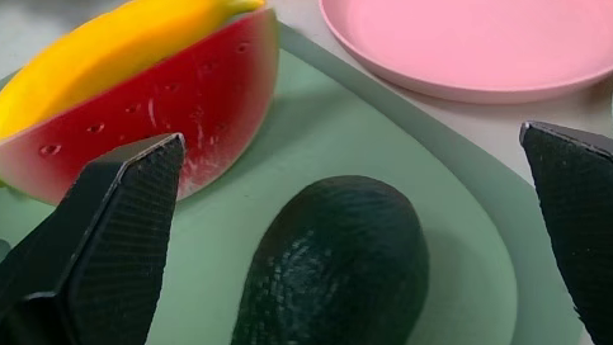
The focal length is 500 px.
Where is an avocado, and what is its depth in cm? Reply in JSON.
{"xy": [326, 299], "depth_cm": 14.0}
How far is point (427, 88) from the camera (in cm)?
25.2
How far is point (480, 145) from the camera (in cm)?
22.7
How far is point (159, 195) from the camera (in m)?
0.09
